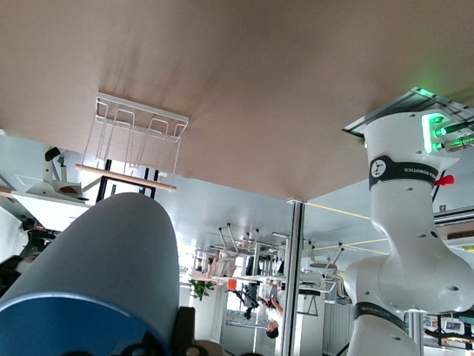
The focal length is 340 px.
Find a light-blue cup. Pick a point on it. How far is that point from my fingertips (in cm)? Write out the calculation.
Where the fingertips would meet: at (175, 326), depth ≈ 16.4 cm
Light-blue cup: at (100, 289), depth ≈ 11.8 cm
Forward = object depth - fingertip depth = 11.8 - 16.4 = -4.6 cm
Right of the fingertips ≈ -2.3 cm
Down from the fingertips ≈ -3.0 cm
Total distance = √(forward² + right² + down²) = √((-4.6)² + (-2.3)² + (-3.0)²) = 6.0 cm
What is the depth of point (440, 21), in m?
0.478
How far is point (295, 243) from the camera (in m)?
1.325
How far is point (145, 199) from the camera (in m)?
0.193
